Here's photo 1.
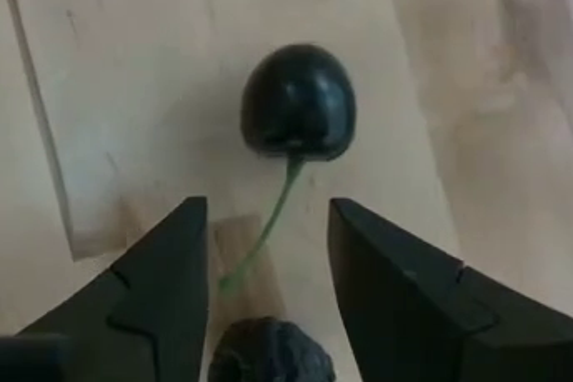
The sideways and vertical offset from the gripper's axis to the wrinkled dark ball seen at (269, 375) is 0 centimetres left and 3 centimetres down.
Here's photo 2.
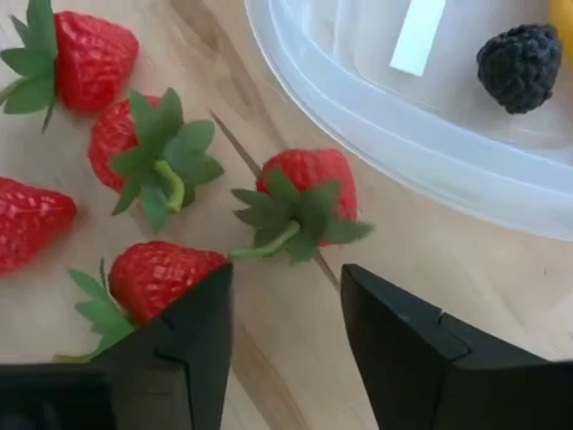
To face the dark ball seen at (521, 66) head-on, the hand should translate 7 centimetres right and 6 centimetres up.
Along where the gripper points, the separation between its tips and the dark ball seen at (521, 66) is 3 centimetres.
